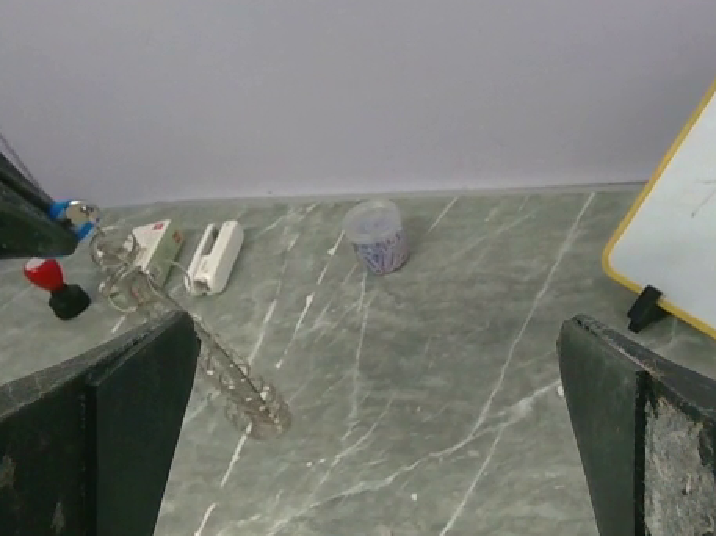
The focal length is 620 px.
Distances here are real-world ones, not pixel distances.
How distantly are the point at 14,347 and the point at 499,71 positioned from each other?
62.2cm

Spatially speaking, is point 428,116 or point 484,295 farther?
point 428,116

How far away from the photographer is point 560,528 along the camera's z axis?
404 millimetres

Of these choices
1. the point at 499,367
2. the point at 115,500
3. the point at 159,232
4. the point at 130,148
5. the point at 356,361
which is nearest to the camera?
the point at 115,500

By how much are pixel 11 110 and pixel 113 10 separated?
271 millimetres

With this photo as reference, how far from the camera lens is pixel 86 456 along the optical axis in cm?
10.1

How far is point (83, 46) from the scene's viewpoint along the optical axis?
29.62 inches

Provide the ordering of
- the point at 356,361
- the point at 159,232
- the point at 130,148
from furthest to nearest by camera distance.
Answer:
the point at 130,148 > the point at 159,232 > the point at 356,361

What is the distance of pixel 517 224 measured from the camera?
0.635 m

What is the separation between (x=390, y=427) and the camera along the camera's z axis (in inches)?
19.79

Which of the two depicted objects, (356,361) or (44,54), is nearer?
(356,361)

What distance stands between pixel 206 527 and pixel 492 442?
0.230 metres

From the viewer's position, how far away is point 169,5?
0.677 meters

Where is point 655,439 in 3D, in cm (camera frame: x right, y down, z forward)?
(4.6, 2.6, 9.2)

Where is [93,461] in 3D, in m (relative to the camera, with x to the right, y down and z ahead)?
(-0.042, 0.031, 0.103)

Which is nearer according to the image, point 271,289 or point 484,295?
point 484,295

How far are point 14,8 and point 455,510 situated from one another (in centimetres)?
73.9

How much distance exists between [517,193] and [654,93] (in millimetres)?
171

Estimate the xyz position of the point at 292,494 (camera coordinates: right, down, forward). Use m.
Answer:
(-0.050, 0.175, 0.485)

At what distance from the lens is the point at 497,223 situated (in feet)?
2.114

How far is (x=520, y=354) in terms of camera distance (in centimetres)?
51.4

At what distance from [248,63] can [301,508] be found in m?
0.478

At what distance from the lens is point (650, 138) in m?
0.614
